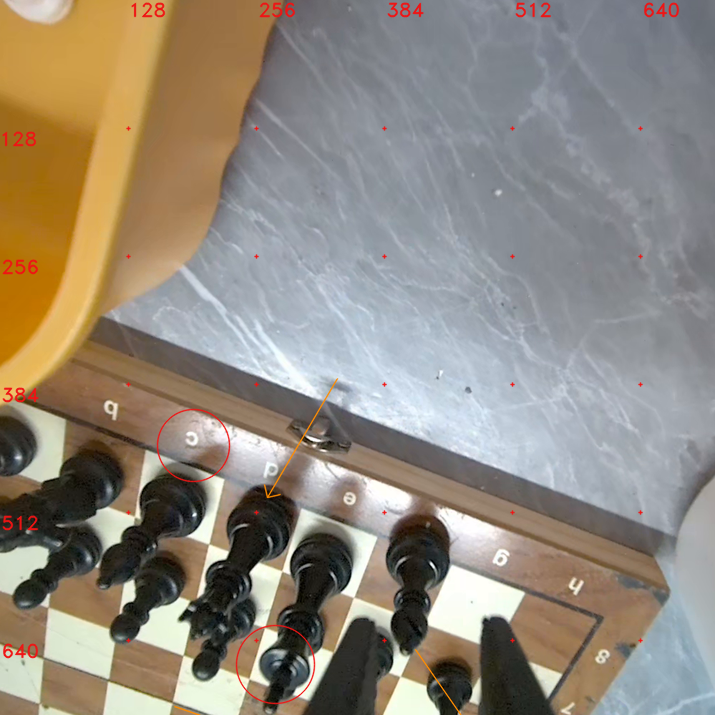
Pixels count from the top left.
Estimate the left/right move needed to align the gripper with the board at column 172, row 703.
0.10 m to the left

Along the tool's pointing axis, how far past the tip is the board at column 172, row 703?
approximately 0.05 m

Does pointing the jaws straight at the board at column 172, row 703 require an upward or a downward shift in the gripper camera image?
down

